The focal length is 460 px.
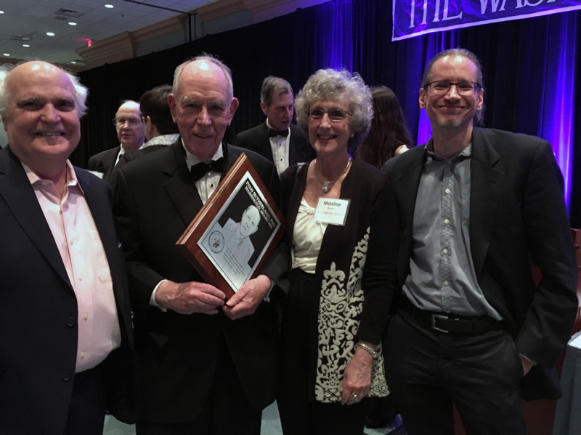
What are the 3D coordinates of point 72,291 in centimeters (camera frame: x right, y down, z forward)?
(-57, 20, 121)

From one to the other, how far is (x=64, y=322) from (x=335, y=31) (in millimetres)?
5884

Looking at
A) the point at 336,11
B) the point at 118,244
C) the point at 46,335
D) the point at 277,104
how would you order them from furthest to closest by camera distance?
the point at 336,11, the point at 277,104, the point at 118,244, the point at 46,335

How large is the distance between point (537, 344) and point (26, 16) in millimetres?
10418

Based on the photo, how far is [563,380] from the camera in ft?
5.65

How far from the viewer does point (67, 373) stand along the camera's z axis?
3.95 feet

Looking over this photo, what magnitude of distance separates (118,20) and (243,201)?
9577 millimetres

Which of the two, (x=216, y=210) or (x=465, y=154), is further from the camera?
(x=465, y=154)

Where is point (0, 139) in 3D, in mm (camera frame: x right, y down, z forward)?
(-1012, -272, 1599)

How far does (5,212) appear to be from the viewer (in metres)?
1.15

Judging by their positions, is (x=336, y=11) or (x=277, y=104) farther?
(x=336, y=11)

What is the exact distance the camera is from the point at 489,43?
4.62 meters

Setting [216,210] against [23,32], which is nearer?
[216,210]

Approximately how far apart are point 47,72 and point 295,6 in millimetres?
6266

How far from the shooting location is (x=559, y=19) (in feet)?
13.5

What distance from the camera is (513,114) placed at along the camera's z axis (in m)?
4.52

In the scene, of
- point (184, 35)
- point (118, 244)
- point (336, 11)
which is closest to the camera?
point (118, 244)

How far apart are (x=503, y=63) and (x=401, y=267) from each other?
3.79 metres

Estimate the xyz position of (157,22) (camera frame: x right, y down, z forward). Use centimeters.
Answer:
(-275, -407, 952)

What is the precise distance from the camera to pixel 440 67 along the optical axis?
1.58m

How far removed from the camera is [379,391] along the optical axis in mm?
1617

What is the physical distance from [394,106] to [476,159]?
1.13m

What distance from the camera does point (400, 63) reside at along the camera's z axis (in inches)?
214
